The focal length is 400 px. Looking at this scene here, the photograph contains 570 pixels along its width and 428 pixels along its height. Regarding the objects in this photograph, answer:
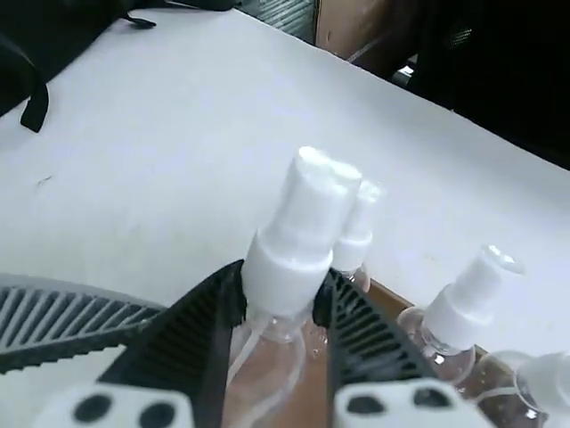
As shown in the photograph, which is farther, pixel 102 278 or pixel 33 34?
pixel 33 34

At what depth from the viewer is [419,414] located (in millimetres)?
74

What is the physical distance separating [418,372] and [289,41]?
48.9 cm

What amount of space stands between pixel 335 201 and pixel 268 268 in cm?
2.9

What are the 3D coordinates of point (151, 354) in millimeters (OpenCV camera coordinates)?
(-30, 30, 87)

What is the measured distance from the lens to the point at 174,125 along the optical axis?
39.7 centimetres

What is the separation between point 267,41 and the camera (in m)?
0.50

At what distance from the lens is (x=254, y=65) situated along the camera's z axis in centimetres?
46.9

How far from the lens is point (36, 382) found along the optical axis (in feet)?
0.82

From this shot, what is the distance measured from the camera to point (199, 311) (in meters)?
0.10

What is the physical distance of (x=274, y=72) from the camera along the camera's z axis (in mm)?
465

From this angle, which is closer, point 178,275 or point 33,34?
point 178,275

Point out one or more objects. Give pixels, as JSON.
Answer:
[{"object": "box", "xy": [391, 295]}]

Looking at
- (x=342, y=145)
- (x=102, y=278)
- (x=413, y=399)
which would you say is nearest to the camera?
(x=413, y=399)

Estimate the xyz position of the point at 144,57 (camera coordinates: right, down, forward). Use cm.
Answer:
(-16.8, -17.7, 45.8)

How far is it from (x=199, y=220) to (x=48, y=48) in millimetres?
275

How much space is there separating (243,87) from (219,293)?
368 millimetres

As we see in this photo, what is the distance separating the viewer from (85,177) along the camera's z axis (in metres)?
0.35
